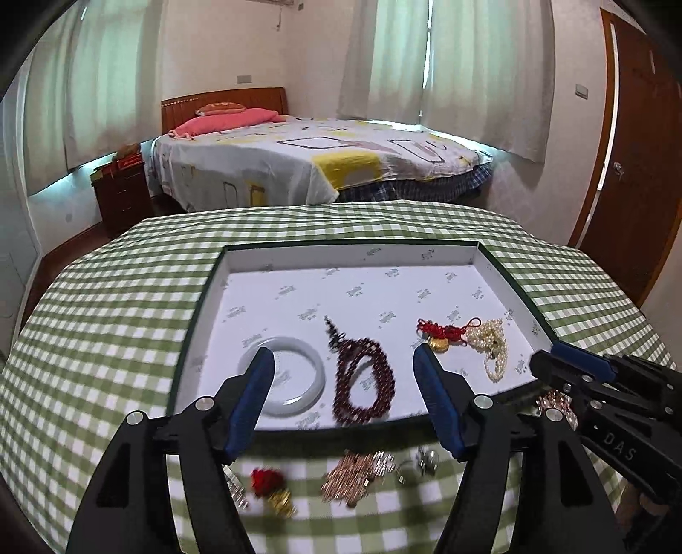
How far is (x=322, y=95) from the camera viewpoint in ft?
6.581

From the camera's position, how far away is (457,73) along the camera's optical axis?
1152 mm

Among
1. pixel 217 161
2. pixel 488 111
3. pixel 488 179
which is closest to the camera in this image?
pixel 217 161

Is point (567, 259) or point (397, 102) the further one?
point (397, 102)

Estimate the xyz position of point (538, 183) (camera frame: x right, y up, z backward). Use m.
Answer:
(1.238, 0.653, -1.244)

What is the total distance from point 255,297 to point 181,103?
242.7 centimetres

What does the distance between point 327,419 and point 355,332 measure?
0.290ft

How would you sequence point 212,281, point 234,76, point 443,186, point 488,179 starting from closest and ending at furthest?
point 212,281, point 443,186, point 488,179, point 234,76

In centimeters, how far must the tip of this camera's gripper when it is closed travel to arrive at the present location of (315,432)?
5.4

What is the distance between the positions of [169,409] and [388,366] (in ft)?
0.545

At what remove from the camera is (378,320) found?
250mm

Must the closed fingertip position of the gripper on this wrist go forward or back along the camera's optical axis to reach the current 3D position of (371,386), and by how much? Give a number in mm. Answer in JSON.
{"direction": "forward", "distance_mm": 63}

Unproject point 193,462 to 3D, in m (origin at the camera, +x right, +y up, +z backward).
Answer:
(-0.039, -0.046, -0.048)

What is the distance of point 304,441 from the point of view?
0.505 feet

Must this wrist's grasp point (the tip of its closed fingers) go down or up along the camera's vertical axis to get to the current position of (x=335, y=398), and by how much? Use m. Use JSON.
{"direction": "down", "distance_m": 0.048}

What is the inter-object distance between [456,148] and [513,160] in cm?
45.7

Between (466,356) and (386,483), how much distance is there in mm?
135

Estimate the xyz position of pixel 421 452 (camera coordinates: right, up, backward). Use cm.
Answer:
(5.1, -11.2, -14.4)

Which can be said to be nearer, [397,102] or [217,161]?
[217,161]

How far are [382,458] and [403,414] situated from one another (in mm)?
39

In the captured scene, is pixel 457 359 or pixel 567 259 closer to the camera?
pixel 457 359

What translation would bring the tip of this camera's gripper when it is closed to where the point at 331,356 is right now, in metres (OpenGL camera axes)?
(-0.011, -0.025, -0.084)

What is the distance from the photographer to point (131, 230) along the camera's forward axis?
44.1 cm

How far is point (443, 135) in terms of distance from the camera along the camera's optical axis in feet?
4.907

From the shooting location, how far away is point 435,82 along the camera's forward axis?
1290mm

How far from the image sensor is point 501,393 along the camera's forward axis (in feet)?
0.490

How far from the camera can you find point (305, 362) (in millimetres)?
208
